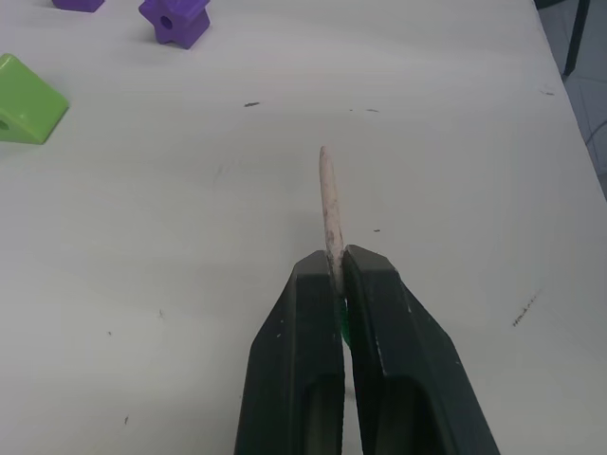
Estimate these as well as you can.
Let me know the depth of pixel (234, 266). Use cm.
13.8 centimeters
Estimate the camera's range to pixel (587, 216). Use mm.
151 millimeters
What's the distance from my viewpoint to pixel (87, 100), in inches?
7.8 inches
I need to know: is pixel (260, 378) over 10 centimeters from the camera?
nope
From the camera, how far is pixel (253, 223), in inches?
5.9 inches
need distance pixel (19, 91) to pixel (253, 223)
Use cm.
12.9 centimeters
